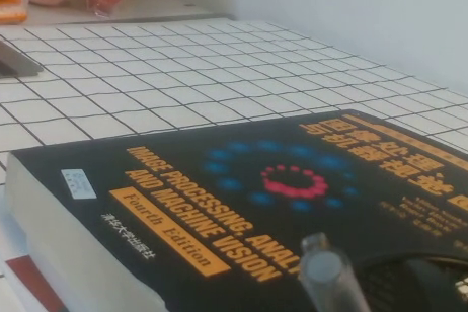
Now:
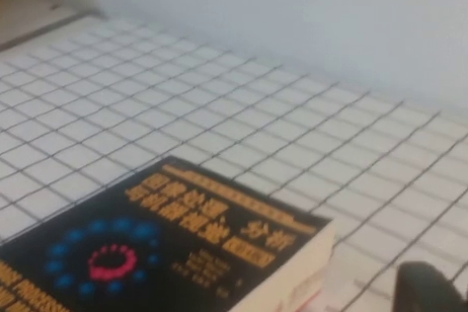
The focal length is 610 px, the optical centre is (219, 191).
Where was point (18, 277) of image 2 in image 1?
[168, 166]
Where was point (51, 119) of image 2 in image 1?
[184, 77]
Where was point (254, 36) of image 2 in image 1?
[418, 55]
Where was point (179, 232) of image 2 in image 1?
[382, 174]
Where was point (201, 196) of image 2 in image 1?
[402, 148]
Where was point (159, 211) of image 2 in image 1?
[349, 149]
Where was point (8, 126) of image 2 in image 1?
[137, 72]
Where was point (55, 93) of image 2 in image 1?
[190, 59]
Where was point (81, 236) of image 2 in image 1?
[248, 149]
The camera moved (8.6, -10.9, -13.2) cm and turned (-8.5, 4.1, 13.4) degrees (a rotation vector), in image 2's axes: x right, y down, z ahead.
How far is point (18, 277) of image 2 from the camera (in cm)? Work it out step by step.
Match in image 1: (168, 166)
Lens distortion: small
With the camera's turn undone = (168, 166) rotated by (8.5, -4.1, -13.4) degrees = (108, 92)
Disparity in y = 92 - 277 = -185 px
Pixels from centre = 92 - 191 = -99 px
Depth = (focal length * move down - pixels from centre * move ahead) / disparity = (610 * (-10.9) - (-99) * (-13.2)) / (-185) = (-6649 - 1306.8) / (-185) = -7955.8 / (-185) = 43.0 cm
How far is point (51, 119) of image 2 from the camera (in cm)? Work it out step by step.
Match in image 1: (184, 77)
Lens distortion: small
With the camera's turn undone = (184, 77) rotated by (8.5, -4.1, -13.4) degrees = (100, -3)
Disparity in y = -3 - 119 = -122 px
Pixels from centre = -3 - 191 = -194 px
Depth = (focal length * move down - pixels from centre * move ahead) / disparity = (610 * (-10.9) - (-194) * (-13.2)) / (-122) = (-6649 - 2560.8) / (-122) = -9209.8 / (-122) = 75.5 cm
